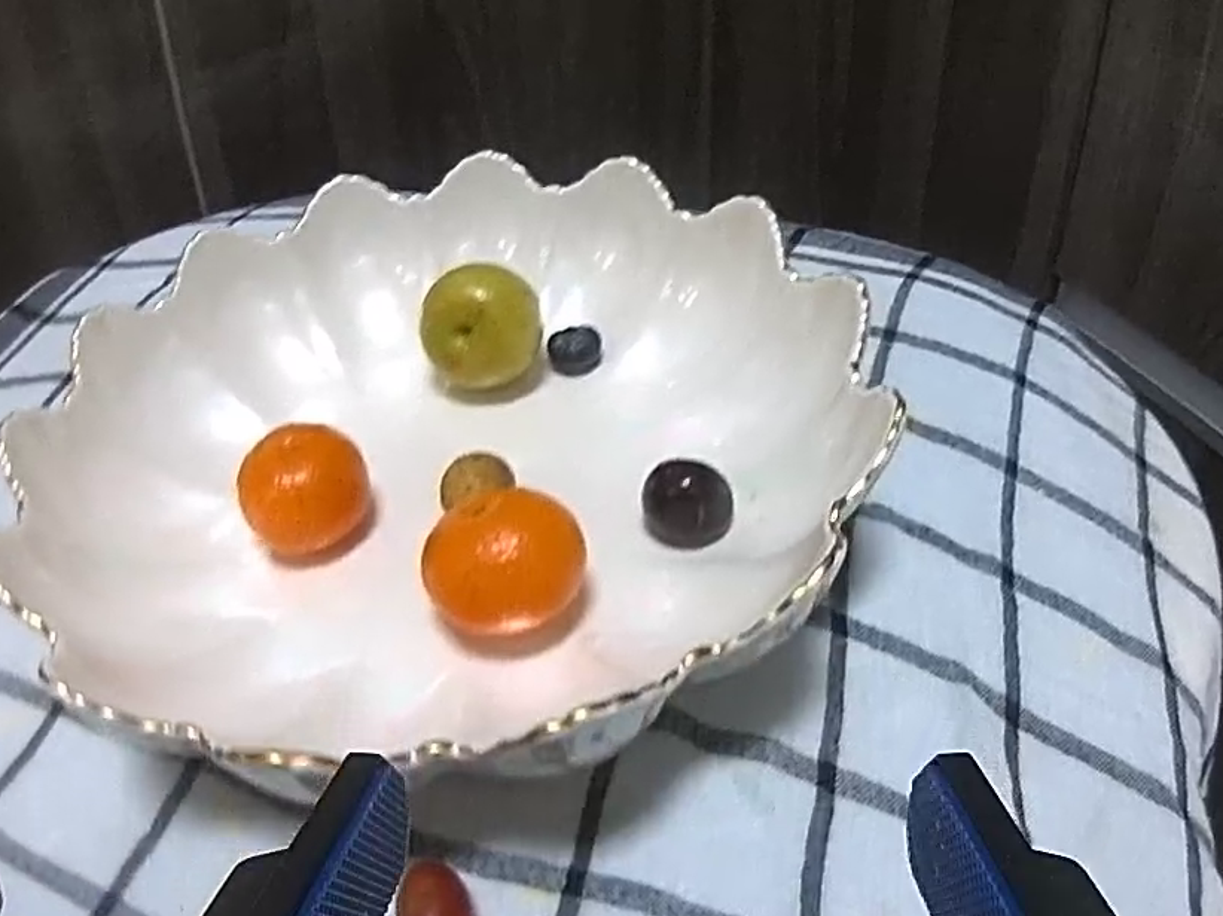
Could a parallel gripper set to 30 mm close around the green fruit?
No.
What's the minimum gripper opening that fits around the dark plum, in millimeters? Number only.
29
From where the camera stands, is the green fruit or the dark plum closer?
dark plum
